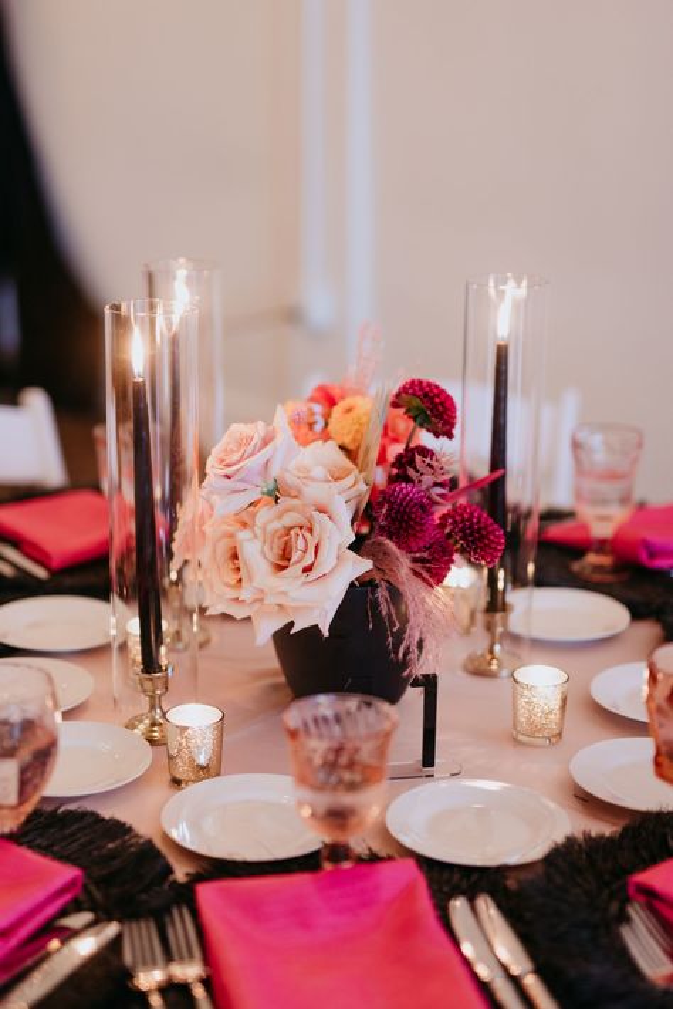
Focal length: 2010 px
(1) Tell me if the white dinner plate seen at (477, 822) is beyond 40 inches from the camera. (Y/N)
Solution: Y
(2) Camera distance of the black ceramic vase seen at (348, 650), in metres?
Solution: The black ceramic vase seen at (348, 650) sits about 1.818 metres away.
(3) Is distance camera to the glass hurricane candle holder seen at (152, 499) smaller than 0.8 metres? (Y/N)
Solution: N
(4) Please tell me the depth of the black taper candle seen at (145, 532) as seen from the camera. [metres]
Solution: About 1.833 metres from the camera.
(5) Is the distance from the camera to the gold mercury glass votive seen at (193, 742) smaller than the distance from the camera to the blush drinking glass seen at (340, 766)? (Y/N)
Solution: N
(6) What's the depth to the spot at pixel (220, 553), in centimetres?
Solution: That's 175.7 centimetres.
